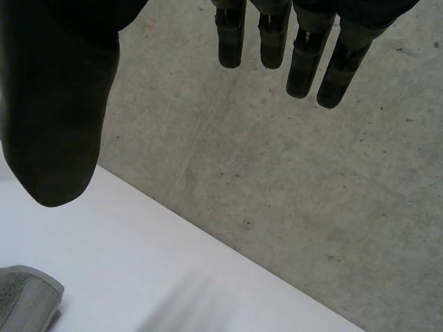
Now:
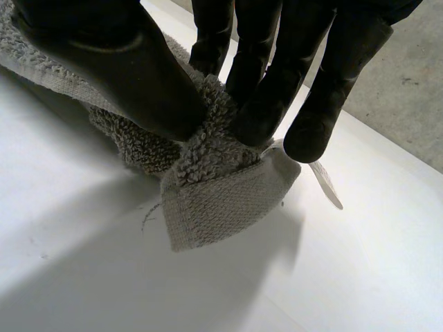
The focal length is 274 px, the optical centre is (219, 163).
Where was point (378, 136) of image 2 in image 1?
[319, 309]
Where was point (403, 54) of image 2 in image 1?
[324, 238]
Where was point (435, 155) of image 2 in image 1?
[367, 320]
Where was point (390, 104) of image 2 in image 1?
[322, 277]
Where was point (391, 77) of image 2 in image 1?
[319, 255]
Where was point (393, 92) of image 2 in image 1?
[323, 267]
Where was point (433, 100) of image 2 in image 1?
[354, 274]
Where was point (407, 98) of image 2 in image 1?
[334, 272]
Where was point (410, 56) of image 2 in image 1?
[329, 239]
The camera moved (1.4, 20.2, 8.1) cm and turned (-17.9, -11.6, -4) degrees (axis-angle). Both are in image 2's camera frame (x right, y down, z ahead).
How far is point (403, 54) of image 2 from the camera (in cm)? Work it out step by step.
In image 1: (324, 238)
Lens distortion: small
Without the rotation = (324, 238) rotated by (17.9, 11.6, 4) degrees = (385, 163)
Shift in y = 163 - 54 = 109 px
Pixels from centre = 163 - 163 = 0 px
Depth = (focal length · move down - pixels from centre · move ahead) / shift = (274 · 20.2 - 0 · 8.1) / 109 = (5534.8 - 0) / 109 = 5534.8 / 109 = 50.8 cm
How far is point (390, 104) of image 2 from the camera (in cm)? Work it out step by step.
In image 1: (322, 277)
Lens distortion: small
Without the rotation = (322, 277) rotated by (17.9, 11.6, 4) degrees = (374, 200)
Shift in y = 200 - 104 = 96 px
Pixels from centre = 200 - 163 = 37 px
Depth = (focal length · move down - pixels from centre · move ahead) / shift = (274 · 20.2 - 37 · 8.1) / 96 = (5534.8 - 299.7) / 96 = 5235.1 / 96 = 54.5 cm
